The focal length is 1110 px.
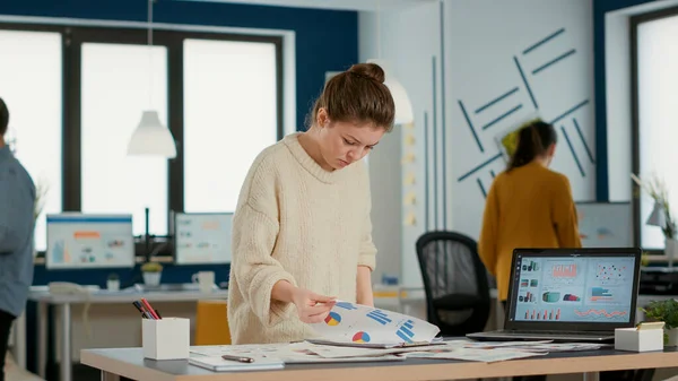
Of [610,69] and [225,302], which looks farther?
[610,69]

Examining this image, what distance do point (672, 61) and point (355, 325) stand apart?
5.47m

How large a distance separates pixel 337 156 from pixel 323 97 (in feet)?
0.50

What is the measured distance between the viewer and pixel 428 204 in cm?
741

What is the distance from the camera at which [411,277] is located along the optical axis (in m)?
7.73

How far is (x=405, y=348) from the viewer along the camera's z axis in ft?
8.07

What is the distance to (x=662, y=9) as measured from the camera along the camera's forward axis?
743 cm

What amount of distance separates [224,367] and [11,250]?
231 centimetres

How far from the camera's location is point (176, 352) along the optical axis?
225 centimetres

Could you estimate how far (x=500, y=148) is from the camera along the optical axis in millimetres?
7324

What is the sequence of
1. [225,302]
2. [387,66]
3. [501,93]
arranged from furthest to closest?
[501,93]
[387,66]
[225,302]

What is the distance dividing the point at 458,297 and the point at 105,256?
2247 millimetres

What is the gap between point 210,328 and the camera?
440 cm

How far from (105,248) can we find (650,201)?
142 inches

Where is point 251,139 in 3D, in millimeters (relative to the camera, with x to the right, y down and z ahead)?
(-660, -383, 8336)

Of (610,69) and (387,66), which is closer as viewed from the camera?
(387,66)

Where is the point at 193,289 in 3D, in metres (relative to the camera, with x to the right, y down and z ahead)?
(-0.89, 0.61, 6.77)

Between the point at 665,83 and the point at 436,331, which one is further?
the point at 665,83

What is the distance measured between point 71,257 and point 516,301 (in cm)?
428

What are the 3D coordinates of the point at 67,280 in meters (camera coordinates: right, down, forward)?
(-1.86, 0.62, 7.55)

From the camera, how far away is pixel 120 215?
677cm

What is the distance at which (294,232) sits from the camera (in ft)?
8.93

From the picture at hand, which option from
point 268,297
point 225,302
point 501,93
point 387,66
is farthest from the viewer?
point 501,93
